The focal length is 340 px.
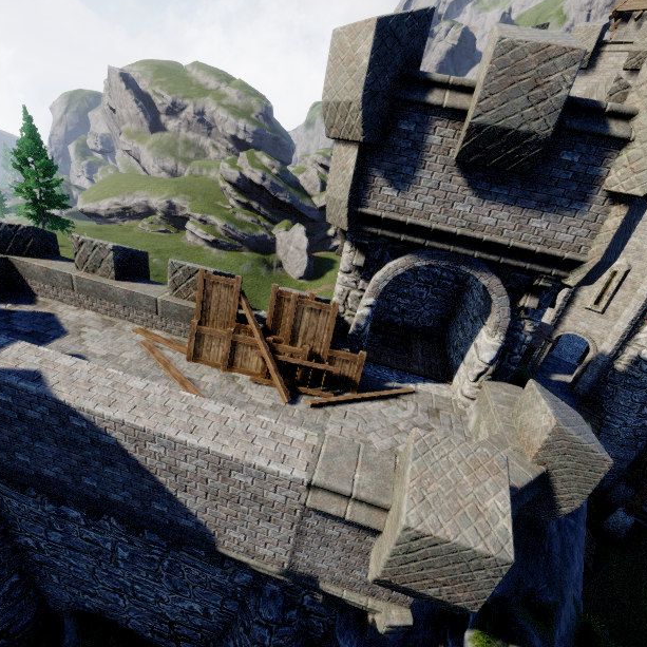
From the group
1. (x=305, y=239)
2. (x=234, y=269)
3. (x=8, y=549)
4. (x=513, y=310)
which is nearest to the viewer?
(x=513, y=310)

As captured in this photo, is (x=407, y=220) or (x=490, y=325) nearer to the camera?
(x=407, y=220)

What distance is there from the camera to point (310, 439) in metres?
5.71

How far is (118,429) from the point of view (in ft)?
18.1

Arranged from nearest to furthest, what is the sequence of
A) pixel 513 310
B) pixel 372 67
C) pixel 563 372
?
pixel 372 67
pixel 513 310
pixel 563 372

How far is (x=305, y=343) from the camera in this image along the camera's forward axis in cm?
856

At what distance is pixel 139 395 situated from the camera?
589 centimetres

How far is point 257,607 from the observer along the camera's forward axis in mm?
7400

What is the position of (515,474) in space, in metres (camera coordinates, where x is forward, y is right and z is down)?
(5.85, 3.33, 2.62)

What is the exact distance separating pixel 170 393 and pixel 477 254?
674cm

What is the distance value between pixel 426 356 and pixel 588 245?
5.61 m

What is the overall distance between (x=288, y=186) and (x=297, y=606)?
61515 mm

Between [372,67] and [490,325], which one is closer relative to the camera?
[372,67]

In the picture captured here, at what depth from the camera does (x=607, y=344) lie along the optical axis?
1738cm

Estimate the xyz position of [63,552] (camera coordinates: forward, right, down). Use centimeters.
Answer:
(889, -691, 609)

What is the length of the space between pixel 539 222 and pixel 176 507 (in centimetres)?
873

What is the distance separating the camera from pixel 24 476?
6753mm

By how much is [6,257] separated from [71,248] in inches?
1783

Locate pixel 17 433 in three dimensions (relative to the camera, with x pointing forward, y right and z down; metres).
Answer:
(6.22, -5.69, 2.04)

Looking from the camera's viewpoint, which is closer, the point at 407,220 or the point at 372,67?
the point at 372,67

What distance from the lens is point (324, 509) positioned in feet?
16.6

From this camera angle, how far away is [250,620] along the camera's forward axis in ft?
24.4

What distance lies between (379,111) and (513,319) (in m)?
5.45
